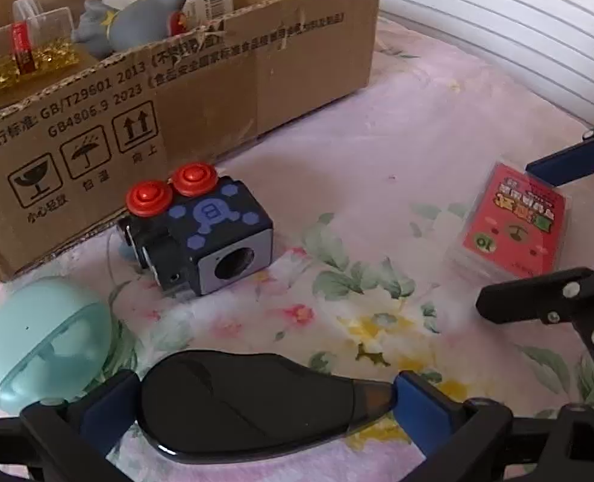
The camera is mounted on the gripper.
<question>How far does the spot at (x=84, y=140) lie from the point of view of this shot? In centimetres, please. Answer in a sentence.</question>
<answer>From the viewpoint of this photo, the spot at (x=84, y=140) is 16.1 cm away.</answer>
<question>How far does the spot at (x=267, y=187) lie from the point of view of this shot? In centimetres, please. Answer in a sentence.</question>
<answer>From the viewpoint of this photo, the spot at (x=267, y=187) is 21.8 cm away.</answer>
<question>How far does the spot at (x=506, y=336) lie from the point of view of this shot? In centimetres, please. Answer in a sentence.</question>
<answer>From the viewpoint of this photo, the spot at (x=506, y=336) is 17.1 cm away.</answer>
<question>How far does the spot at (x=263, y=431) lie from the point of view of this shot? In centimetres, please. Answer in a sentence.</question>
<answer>From the viewpoint of this photo, the spot at (x=263, y=431) is 12.5 cm away.</answer>
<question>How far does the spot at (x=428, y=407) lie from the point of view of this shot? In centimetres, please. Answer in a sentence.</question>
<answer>From the viewpoint of this photo, the spot at (x=428, y=407) is 11.2 cm away.</answer>
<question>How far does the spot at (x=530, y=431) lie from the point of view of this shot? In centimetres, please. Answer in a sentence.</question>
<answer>From the viewpoint of this photo, the spot at (x=530, y=431) is 8.1 cm away.</answer>
